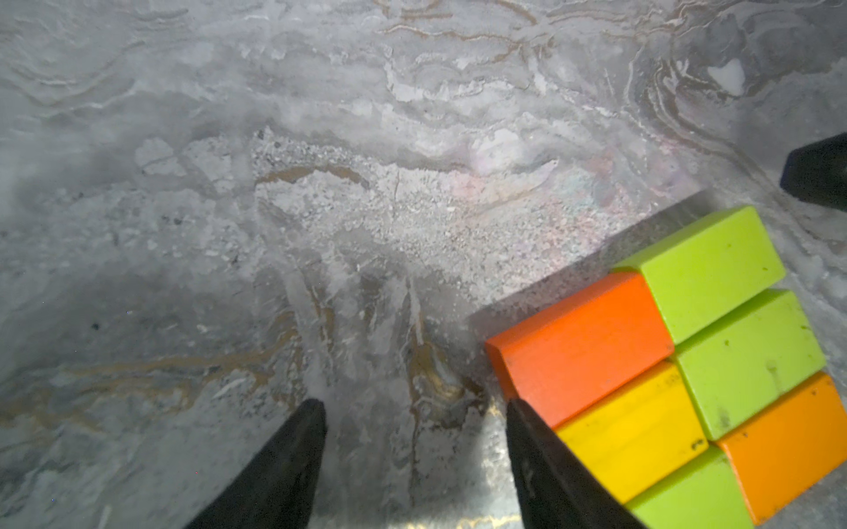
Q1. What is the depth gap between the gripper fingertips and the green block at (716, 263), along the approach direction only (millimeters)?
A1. 31 mm

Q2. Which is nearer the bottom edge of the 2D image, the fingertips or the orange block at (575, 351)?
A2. the fingertips

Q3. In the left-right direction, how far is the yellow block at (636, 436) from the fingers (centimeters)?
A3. right by 7.0 cm

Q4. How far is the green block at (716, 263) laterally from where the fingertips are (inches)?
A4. right by 4.2 in

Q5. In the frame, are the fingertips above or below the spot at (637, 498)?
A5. above

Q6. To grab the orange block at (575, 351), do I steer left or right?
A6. right

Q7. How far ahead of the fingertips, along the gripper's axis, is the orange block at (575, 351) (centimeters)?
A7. 0.8 cm

